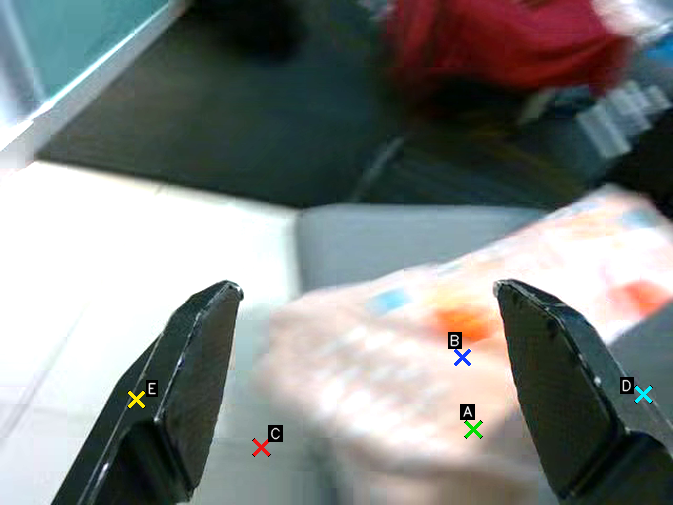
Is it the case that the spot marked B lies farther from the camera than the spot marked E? yep
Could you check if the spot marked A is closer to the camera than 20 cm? nope
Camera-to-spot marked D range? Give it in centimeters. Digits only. 7.2
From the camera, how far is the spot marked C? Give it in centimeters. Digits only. 83.1
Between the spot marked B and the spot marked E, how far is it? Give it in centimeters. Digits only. 29.1
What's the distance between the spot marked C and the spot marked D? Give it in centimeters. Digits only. 87.2
